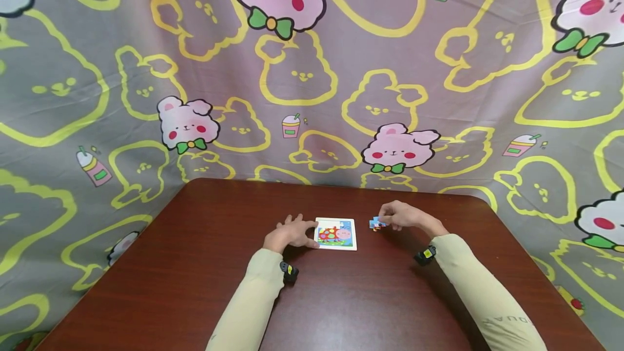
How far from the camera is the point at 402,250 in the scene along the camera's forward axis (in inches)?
22.69

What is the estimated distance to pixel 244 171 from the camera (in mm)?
789

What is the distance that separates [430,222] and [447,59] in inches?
15.05

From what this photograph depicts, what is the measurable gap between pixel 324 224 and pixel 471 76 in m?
0.519

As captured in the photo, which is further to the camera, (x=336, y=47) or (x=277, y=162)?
(x=277, y=162)

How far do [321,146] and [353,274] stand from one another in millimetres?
404

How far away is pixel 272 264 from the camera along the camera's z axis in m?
0.438

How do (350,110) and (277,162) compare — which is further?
(277,162)

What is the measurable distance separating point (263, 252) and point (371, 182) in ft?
1.510

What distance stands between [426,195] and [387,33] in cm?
55.7

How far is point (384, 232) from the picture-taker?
24.57 inches

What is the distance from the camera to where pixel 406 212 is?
53.9 centimetres

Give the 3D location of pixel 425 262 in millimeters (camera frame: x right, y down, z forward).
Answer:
(246, 208, 497)

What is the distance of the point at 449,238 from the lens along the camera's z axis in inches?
18.26

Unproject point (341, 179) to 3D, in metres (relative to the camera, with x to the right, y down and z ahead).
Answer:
(0.102, 0.015, 0.793)

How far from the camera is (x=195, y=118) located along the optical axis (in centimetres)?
67.1

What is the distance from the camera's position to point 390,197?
770mm

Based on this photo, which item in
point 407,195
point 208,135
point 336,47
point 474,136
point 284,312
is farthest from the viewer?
point 407,195

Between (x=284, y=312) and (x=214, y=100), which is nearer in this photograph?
(x=284, y=312)

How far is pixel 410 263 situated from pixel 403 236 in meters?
0.081

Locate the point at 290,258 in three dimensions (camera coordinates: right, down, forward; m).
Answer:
(-0.052, 0.221, 0.553)

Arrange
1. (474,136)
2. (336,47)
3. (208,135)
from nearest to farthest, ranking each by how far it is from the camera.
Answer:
1. (336,47)
2. (474,136)
3. (208,135)

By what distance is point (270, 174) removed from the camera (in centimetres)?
79.5
